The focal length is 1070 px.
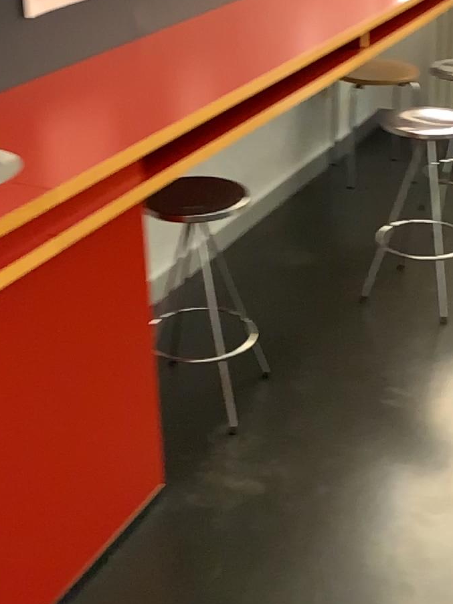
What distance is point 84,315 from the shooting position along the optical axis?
6.92 ft

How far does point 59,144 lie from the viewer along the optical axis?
6.97ft

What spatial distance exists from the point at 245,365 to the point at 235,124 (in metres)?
0.80

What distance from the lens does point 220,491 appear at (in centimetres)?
258

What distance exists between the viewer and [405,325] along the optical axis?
3.27 metres

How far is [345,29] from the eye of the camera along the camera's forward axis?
10.2 feet

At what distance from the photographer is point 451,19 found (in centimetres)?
456

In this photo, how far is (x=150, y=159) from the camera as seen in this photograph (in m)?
2.22

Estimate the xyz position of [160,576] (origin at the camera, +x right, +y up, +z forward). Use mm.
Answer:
(-137, -571, 2322)

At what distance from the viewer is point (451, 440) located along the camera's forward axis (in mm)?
2714

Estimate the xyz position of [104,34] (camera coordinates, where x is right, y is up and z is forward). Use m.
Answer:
(-0.32, 0.70, 2.76)

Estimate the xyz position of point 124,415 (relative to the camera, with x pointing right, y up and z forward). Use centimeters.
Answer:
(-22, -24, 233)

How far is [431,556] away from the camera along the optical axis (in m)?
2.34
